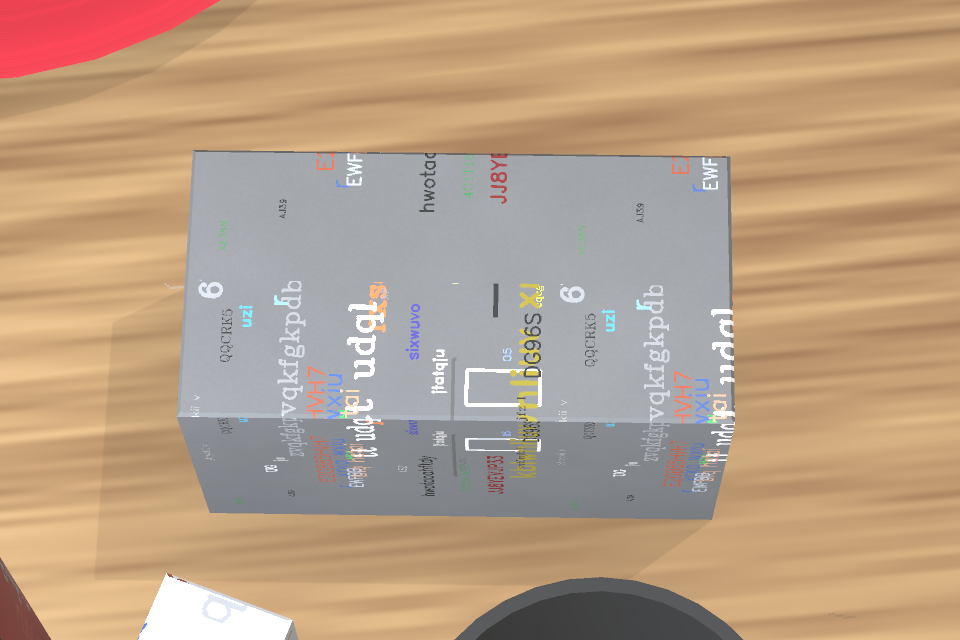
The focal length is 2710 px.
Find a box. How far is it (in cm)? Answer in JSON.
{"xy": [458, 334], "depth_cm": 59.6}
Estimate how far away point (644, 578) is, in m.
0.651
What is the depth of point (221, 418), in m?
0.591
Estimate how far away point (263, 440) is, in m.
0.605
